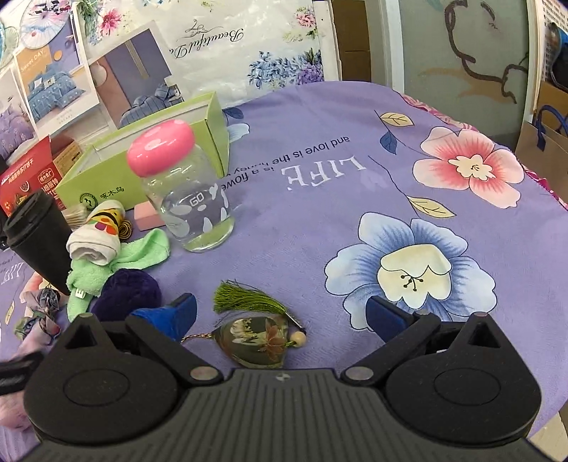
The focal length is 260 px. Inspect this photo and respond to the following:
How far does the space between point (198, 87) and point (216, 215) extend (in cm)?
37.0

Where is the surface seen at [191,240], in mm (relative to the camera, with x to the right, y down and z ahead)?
(-93, 8, 254)

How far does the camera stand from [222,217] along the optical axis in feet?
0.853

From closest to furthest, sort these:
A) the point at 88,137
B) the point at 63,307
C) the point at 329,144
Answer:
1. the point at 63,307
2. the point at 329,144
3. the point at 88,137

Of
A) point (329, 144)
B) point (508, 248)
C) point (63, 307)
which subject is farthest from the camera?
point (329, 144)

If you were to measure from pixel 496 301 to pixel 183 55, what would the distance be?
1.991 feet

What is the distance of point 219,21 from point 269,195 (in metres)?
0.395

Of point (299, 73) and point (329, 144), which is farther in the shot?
point (299, 73)

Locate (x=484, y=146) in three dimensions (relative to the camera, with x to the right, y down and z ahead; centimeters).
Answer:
(27.9, -12.0, 27.7)

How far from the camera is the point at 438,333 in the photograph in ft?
0.247

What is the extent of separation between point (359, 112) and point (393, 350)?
0.432m

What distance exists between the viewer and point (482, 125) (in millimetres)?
665

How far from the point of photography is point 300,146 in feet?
1.214

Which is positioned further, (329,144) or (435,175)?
(329,144)

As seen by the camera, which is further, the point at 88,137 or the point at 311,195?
the point at 88,137

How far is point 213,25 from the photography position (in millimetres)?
387

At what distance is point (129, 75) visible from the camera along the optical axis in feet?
1.295

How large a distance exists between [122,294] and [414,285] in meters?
0.225

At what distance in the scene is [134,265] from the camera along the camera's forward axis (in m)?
0.238

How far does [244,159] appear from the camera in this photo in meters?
0.377

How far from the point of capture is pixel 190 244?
257mm

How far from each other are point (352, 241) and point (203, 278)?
0.452 ft

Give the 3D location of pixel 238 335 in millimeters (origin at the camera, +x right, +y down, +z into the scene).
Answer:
(-26, 59, 142)
